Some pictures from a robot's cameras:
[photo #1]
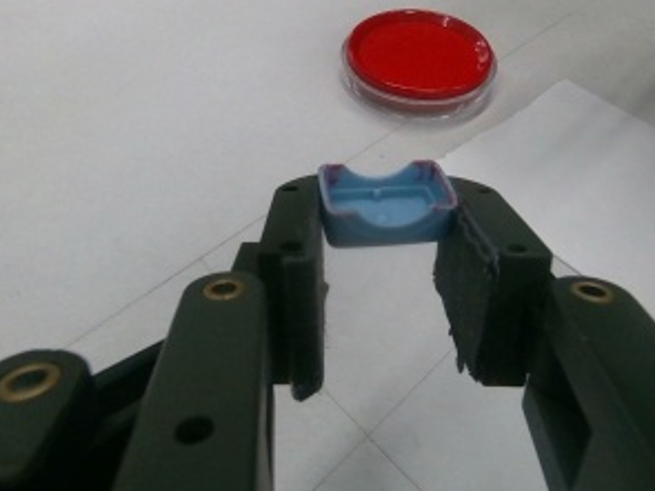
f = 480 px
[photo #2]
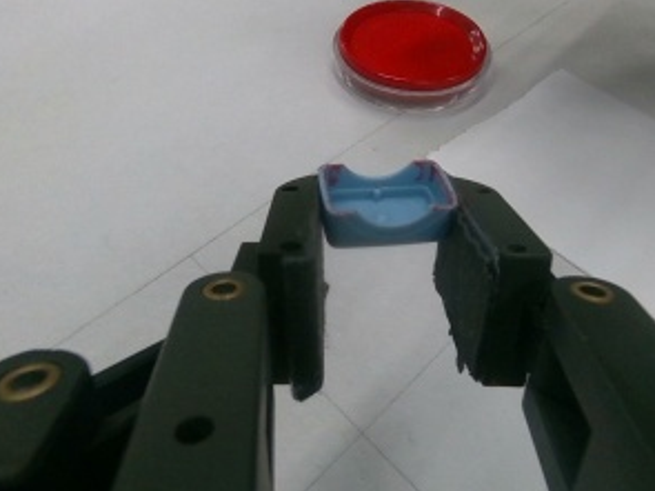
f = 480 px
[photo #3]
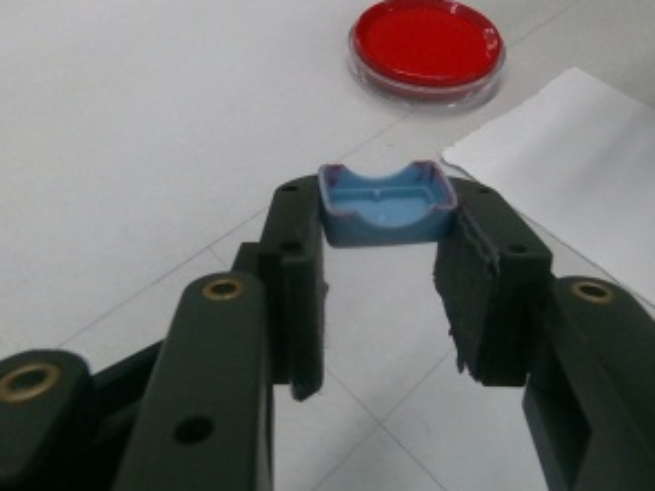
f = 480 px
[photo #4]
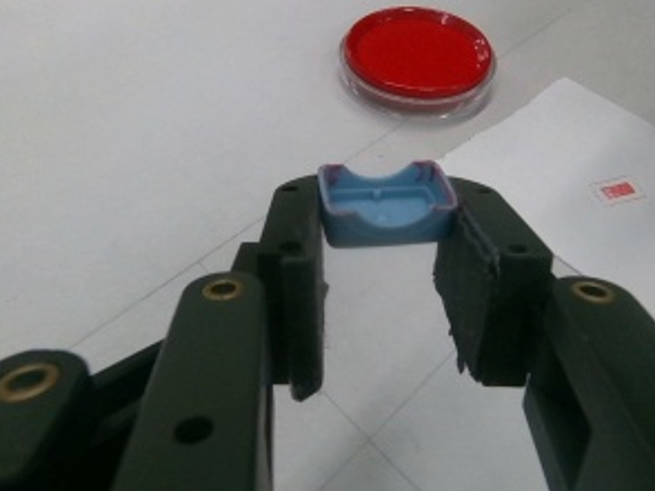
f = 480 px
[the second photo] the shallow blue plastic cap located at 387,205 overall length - 0.023 metres.
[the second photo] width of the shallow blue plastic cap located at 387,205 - 0.013 metres.
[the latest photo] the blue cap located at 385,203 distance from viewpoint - 0.086 metres.
